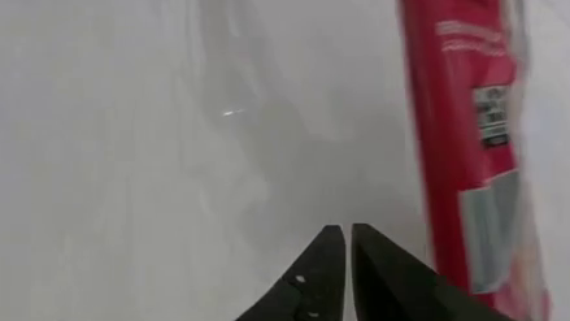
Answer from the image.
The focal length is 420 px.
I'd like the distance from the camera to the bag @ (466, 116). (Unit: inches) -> around 4.3 inches
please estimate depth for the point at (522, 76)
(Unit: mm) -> around 267 millimetres
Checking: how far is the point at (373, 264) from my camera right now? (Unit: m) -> around 0.081 metres
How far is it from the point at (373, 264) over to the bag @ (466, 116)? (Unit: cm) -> around 5.2 centimetres
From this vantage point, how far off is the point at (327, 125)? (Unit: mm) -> around 241 millimetres
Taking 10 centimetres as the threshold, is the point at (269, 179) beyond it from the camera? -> yes
